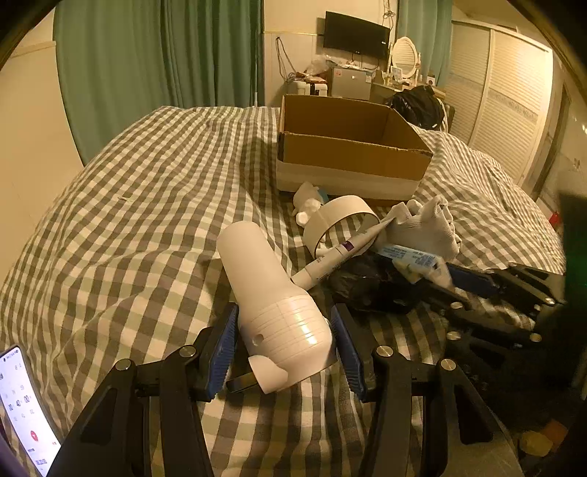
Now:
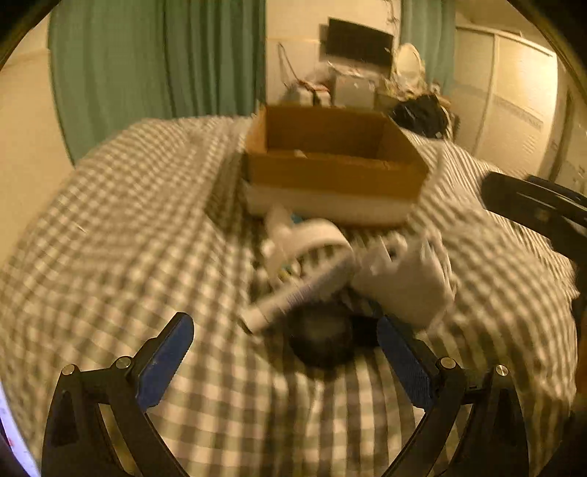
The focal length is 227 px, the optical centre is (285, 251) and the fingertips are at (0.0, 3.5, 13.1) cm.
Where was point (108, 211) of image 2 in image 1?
[148, 184]
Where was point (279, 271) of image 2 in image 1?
[320, 236]
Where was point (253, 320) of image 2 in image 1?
[301, 279]
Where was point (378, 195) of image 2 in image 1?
[390, 175]
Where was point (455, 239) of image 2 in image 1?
[455, 212]
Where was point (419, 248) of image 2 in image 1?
[433, 207]
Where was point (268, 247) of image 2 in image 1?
[302, 217]
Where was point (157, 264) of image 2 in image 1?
[216, 224]
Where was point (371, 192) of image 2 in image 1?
[384, 171]
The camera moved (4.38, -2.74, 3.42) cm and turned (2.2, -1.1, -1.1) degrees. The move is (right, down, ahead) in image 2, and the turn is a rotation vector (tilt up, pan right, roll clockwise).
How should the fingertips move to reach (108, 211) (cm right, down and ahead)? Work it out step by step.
Same point in image 1: (148, 184)
Lens distortion: too large to triangulate
Depth ≈ 18.9 cm
Right of the camera ≈ -19.4 cm
Down from the camera ≈ -4.4 cm
Offset = (right, down, depth) - fingertips = (-19.4, -4.4, 18.9) - (0.0, 3.5, 13.1) = (-19.4, -7.9, 5.8) cm
If I closed now, would that point be between the fingertips? no
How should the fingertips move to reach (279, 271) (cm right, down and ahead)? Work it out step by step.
Same point in image 1: (320, 236)
Lens distortion: small
Corrected for the turn = (320, 236) rotated by (-2.2, 1.1, 1.1) degrees = (325, 245)
Shift in x = 325 - 279 = 46 px
Pixels from centre = 325 - 285 = 40 px
Depth = (focal length × move right - pixels from centre × move ahead) / shift = (227 × 4.38 - 40 × 3.42) / 46 = (994.26 - 136.8) / 46 = 857.46 / 46 = 18.6 cm
Right of the camera = (x - centre x) × depth / focal length = (279 - 285) × 18.6 / 227 = -0.5 cm
Down from the camera = (y - centre y) × depth / focal length = (271 - 251) × 18.6 / 227 = 1.6 cm
Offset = (right, down, depth) - fingertips = (-0.5, 1.6, 18.6) - (0.0, 3.5, 13.1) = (-0.5, -1.9, 5.5) cm
If I closed now, would that point be between the fingertips? no
